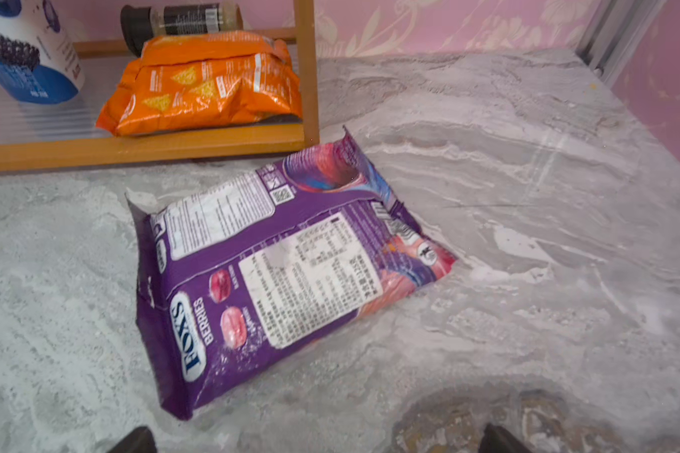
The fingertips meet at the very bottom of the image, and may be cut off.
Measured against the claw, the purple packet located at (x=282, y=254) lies left.
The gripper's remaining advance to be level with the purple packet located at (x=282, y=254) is 0.089 m.
